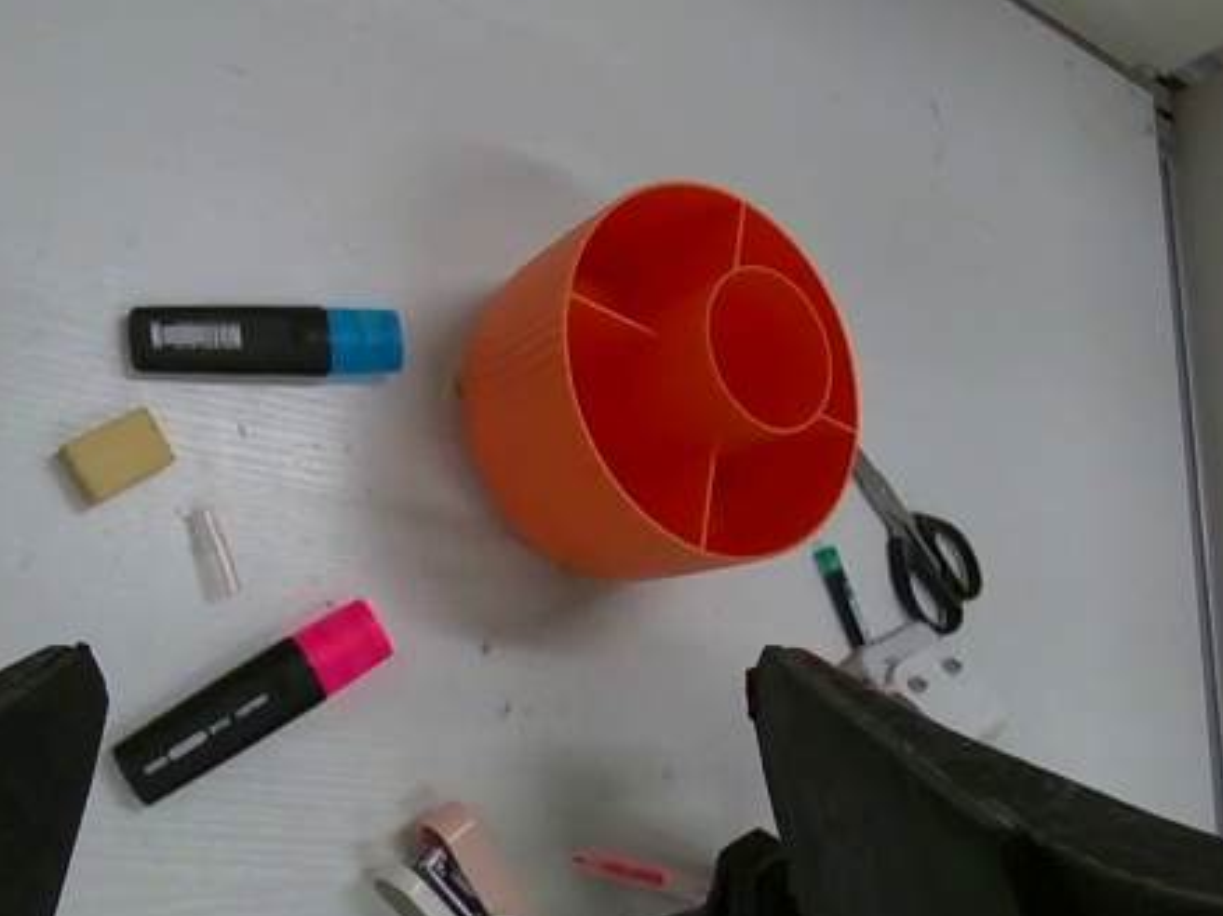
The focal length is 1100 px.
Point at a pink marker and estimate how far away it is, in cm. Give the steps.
Position in the image: (302, 671)
Opposite edges: (126, 777), (379, 624)
Apparent span = √((379 − 126)² + (777 − 624)²) = 296 px
Physical span ≈ 10.3 cm
Distance from the camera = focal length × physical span / apparent span = 1100 × 10.3 / 296 = 38.3 cm
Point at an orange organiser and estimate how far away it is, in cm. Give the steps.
Position in the image: (657, 378)
Opposite edges: (612, 204), (703, 567)
Apparent span = √((703 − 612)² + (567 − 204)²) = 374 px
Physical span ≈ 14.0 cm
Distance from the camera = focal length × physical span / apparent span = 1100 × 14.0 / 374 = 41.2 cm
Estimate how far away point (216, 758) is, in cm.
37.3
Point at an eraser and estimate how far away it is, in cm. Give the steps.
Position in the image: (121, 451)
Opposite edges: (73, 477), (161, 433)
Apparent span = √((161 − 73)² + (477 − 433)²) = 98 px
Physical span ≈ 3.3 cm
Distance from the camera = focal length × physical span / apparent span = 1100 × 3.3 / 98 = 37.0 cm
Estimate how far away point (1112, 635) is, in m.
0.68
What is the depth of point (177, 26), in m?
0.42
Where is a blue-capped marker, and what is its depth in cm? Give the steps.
Position in the image: (177, 339)
Opposite edges: (129, 340), (400, 340)
Apparent span = 400 − 129 = 271 px
Physical span ≈ 10.3 cm
Distance from the camera = focal length × physical span / apparent span = 1100 × 10.3 / 271 = 41.8 cm
